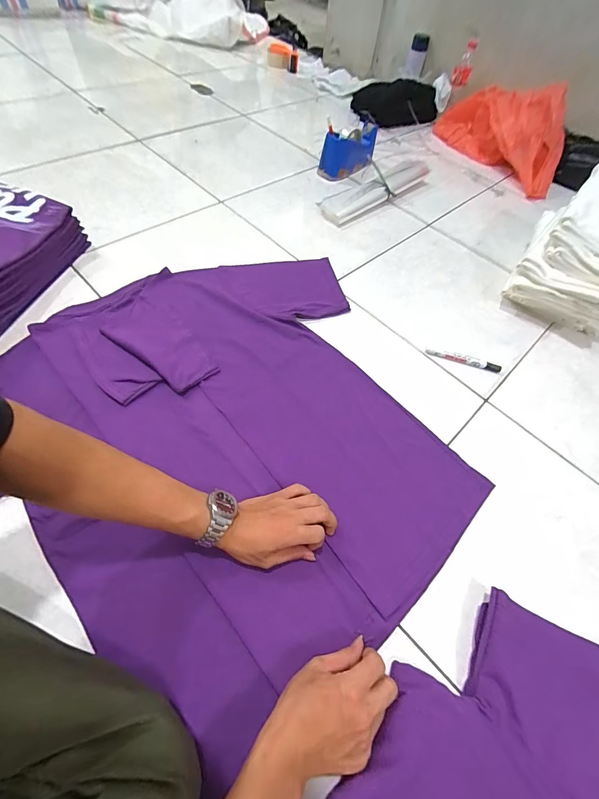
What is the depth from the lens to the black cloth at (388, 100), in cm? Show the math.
Edge pixels: (350, 107), (435, 97)
Real size across the view ~ 28.2 cm
Apparent size = sqrt((435 - 350)**2 + (107 - 97)**2) = 86 px
Focal length ~ 330 px
Distance = focal length * real size / apparent size = 330 * 28.2 / 86 = 108.2 cm
